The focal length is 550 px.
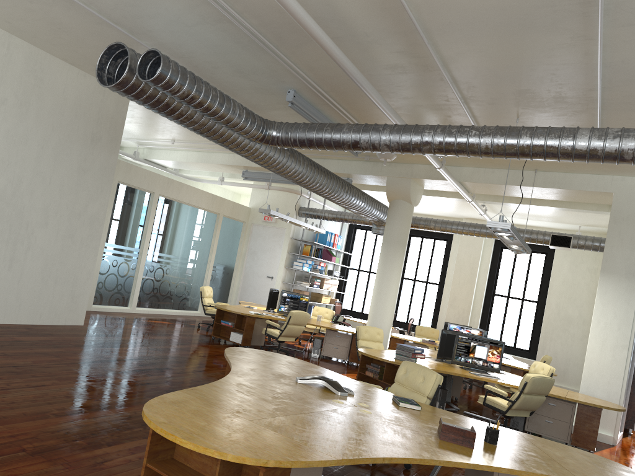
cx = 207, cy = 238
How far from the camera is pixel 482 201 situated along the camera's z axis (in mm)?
13119

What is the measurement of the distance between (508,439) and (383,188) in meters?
10.6

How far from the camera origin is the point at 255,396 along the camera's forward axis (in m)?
4.16

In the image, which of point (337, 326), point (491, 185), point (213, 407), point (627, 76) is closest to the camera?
point (213, 407)

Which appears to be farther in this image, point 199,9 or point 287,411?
point 199,9

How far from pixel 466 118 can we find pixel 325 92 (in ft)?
6.80

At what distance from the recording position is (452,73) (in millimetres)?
6592

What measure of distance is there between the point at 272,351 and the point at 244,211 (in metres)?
6.12

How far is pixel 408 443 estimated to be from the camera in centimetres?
369

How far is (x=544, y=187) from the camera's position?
9980mm

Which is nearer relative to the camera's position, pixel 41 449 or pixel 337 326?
pixel 41 449

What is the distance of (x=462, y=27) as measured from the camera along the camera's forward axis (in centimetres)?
547

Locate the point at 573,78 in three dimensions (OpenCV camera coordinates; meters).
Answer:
(4.05, -1.77, 6.09)

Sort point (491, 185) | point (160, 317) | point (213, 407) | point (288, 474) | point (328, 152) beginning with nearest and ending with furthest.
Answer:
point (288, 474) < point (213, 407) < point (491, 185) < point (328, 152) < point (160, 317)

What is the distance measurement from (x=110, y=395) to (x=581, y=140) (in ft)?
18.0

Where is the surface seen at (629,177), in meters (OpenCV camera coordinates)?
(7.12, -1.02, 9.29)

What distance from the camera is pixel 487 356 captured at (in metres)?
8.89

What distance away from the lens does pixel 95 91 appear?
976 cm

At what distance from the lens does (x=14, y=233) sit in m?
8.85

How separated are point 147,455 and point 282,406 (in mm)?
1098

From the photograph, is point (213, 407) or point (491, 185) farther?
point (491, 185)

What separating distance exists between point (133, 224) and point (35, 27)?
240 inches

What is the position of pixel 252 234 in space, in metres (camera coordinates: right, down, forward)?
(1.39, -0.11, 17.21)
